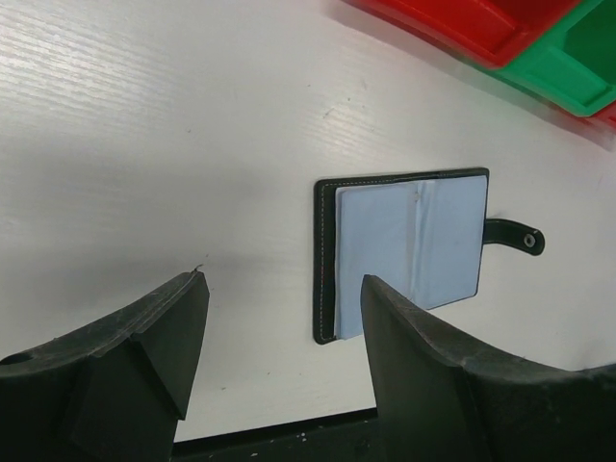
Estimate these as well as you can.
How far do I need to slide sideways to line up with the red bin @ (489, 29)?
right by 11.0 centimeters
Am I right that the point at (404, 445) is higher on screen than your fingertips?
no
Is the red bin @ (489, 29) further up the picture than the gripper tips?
yes
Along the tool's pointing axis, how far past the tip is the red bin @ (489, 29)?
around 15.3 centimeters
